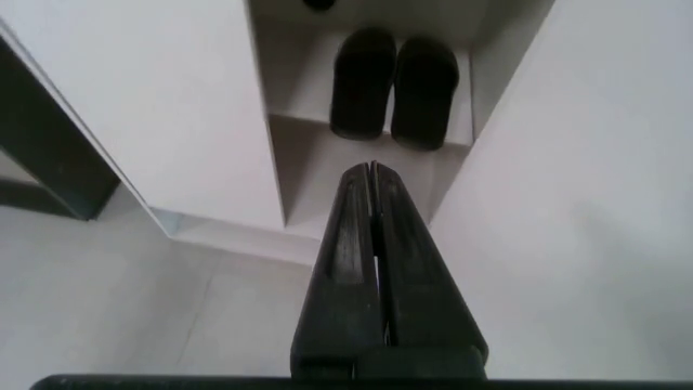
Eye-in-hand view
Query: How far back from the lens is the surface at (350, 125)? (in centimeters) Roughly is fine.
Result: 56 centimeters
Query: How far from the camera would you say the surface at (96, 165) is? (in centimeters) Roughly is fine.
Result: 81 centimeters
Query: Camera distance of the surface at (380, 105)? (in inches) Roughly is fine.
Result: 22 inches
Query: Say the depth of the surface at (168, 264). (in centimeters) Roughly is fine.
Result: 83 centimeters
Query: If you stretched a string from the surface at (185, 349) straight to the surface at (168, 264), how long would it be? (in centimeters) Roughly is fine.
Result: 20 centimeters
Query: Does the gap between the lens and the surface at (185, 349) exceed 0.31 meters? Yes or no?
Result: yes
